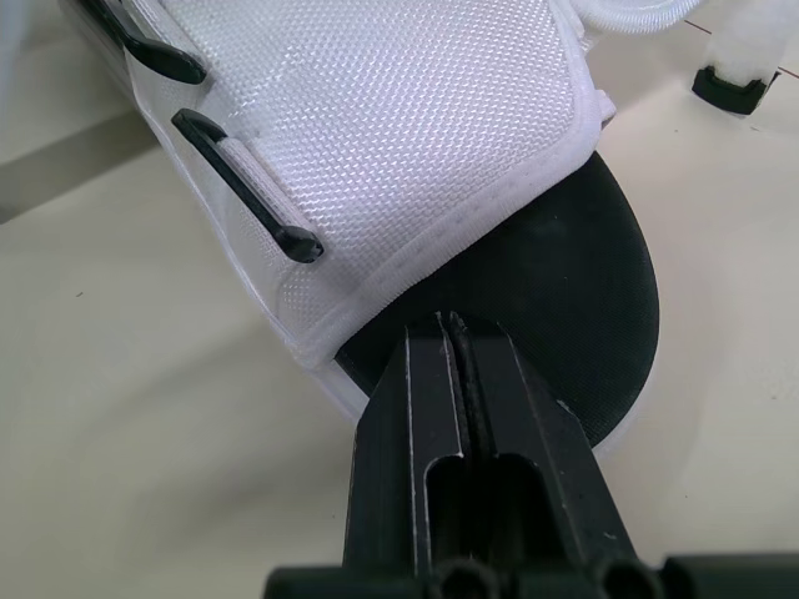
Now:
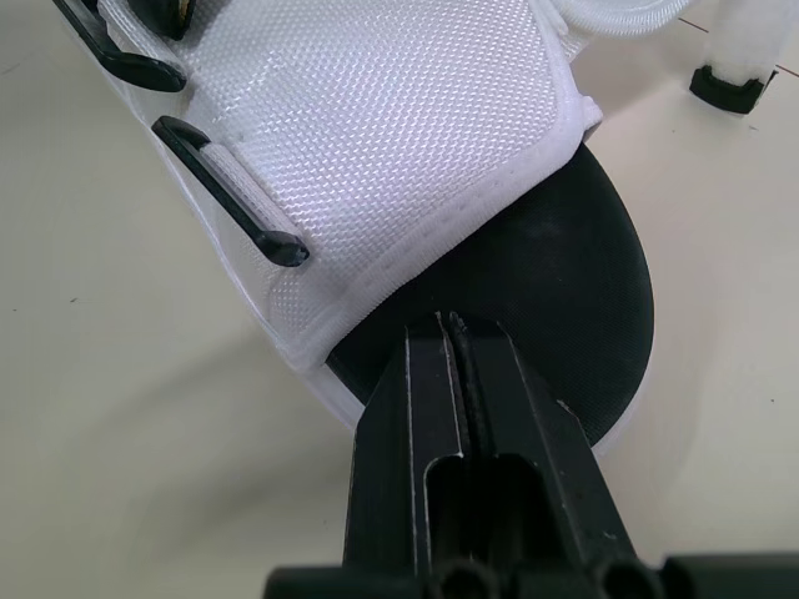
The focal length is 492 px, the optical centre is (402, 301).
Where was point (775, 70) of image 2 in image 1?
[778, 71]
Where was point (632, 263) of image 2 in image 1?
[637, 263]
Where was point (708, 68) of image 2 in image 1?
[711, 68]
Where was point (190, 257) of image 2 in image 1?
[193, 252]
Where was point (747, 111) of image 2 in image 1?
[749, 112]
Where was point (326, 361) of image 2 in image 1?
[335, 357]
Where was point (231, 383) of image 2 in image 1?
[235, 380]
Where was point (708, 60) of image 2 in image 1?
[711, 61]
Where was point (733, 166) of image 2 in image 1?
[735, 167]
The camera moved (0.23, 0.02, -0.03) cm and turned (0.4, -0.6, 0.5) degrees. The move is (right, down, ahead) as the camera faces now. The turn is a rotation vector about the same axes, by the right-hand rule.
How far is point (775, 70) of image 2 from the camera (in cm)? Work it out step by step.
Match in image 1: (778, 71)
Lens distortion: small
Without the rotation = (778, 71) rotated by (-0.4, 0.6, -0.5) degrees = (783, 70)
Parallax in x = 783 - 775 = 8 px, too small to triangulate
Depth by eye ~ 16.7 cm
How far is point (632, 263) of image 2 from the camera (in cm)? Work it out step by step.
Match in image 1: (637, 263)
Lens distortion: small
Without the rotation = (637, 263) rotated by (-0.4, 0.6, -0.5) degrees = (643, 264)
Parallax in x = 643 - 632 = 11 px
Pixels from centre = 643 - 402 = 241 px
Depth = (focal length * move right - pixels from centre * move ahead) / parallax = (492 * 0.23 - 241 * (-0.03)) / 11 = (113.16 - (-7.23)) / 11 = 120.39 / 11 = 10.9 cm
